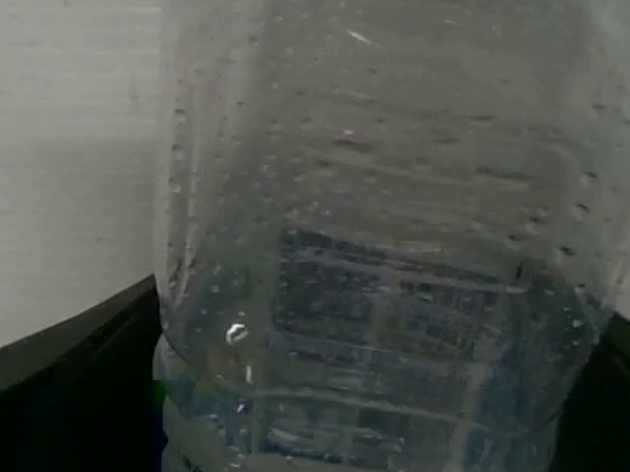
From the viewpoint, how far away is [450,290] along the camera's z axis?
9.6 centimetres

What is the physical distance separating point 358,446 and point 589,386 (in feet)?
0.124

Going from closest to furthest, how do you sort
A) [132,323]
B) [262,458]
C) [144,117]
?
[262,458], [132,323], [144,117]

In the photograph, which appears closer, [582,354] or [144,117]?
[582,354]

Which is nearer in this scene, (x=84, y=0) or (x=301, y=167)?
(x=301, y=167)

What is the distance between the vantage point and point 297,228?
0.326ft

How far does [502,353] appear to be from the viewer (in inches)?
3.73

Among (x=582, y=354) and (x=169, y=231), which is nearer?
(x=582, y=354)

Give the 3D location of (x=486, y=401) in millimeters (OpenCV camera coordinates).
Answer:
(24, 23, 93)

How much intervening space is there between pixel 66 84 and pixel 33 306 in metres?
0.055

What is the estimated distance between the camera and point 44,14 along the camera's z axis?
131mm

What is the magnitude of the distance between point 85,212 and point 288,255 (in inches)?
2.73

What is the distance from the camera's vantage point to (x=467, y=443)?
0.091 m

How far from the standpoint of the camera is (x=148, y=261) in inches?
6.08

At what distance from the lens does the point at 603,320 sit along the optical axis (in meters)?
0.105

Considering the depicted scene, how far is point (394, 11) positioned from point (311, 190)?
0.038 meters

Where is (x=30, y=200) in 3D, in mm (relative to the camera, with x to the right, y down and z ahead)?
(-60, -8, 150)

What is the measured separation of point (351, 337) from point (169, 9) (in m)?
0.073

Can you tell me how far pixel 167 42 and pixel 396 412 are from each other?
8.2 cm

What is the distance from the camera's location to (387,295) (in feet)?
0.311

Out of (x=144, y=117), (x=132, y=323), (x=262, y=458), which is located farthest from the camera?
(x=144, y=117)

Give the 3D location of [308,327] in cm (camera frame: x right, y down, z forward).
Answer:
(-0.1, 1.2, 9.4)

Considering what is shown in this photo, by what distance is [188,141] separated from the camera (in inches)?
5.37
